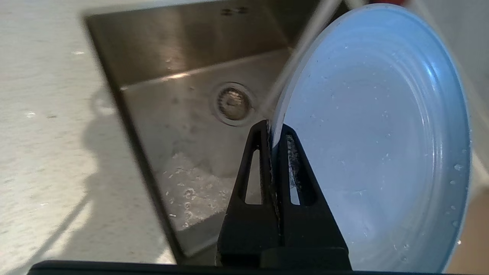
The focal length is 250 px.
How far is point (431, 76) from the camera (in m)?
0.19
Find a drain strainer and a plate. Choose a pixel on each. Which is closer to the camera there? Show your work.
Drain strainer: pixel (233, 98), depth ≈ 59.0 cm
Plate: pixel (372, 107), depth ≈ 18.2 cm
Compare the depths: 18.2 < 59.0
Closer: plate
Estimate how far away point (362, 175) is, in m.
0.18
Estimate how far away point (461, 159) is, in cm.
19.3
